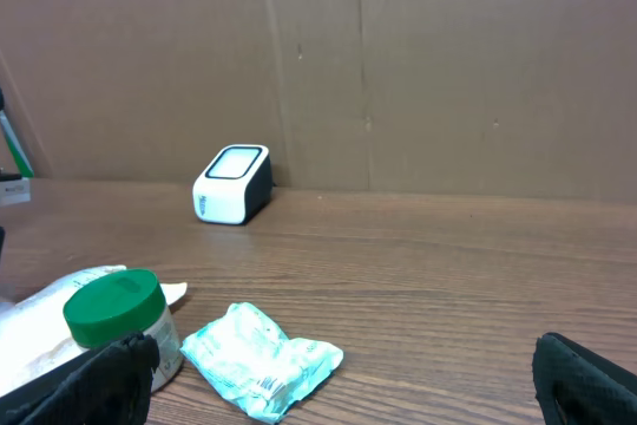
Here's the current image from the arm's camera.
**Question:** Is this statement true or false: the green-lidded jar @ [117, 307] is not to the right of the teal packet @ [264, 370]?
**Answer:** True.

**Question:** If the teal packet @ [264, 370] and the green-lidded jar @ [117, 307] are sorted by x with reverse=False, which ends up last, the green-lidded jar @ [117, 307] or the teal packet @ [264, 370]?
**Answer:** The teal packet.

